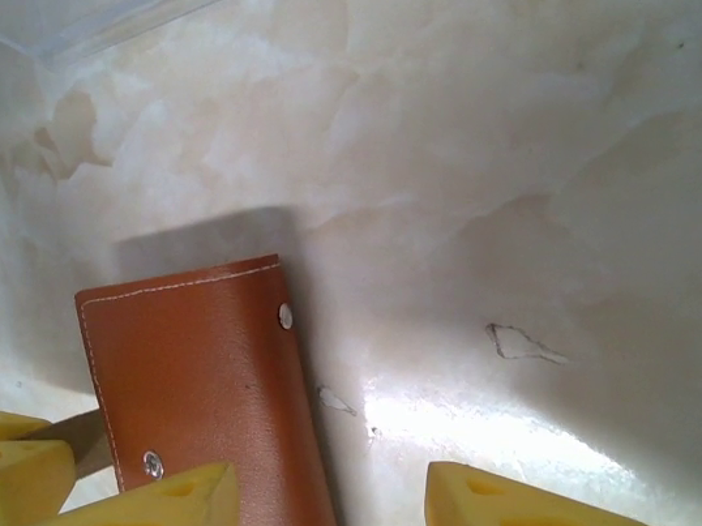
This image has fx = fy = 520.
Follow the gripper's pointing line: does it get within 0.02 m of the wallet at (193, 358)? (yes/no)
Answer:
no
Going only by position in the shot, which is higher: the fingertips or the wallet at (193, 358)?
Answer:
In the shot, the wallet at (193, 358) appears higher than the fingertips.
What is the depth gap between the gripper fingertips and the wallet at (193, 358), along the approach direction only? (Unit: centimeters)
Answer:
4 cm from the fingertips.
